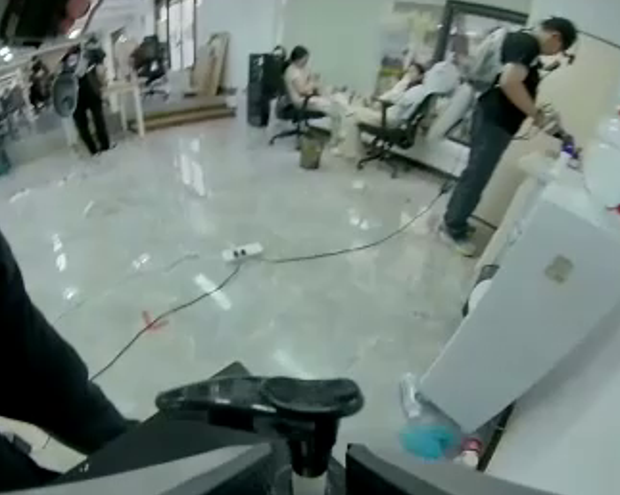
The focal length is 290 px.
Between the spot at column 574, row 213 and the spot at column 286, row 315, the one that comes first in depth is the spot at column 574, row 213.
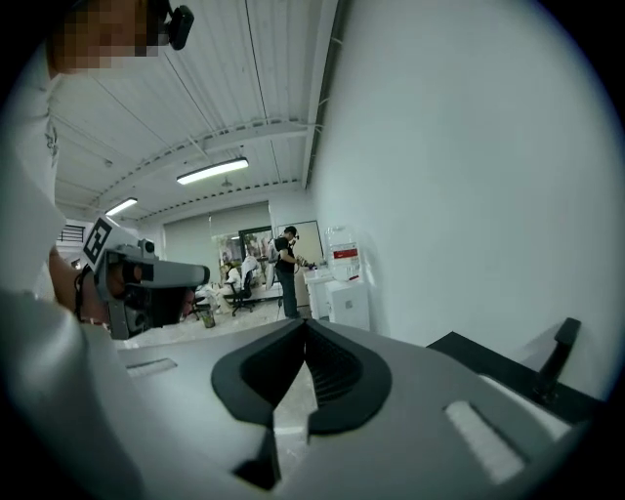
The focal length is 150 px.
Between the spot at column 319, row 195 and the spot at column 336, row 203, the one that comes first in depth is the spot at column 336, row 203.
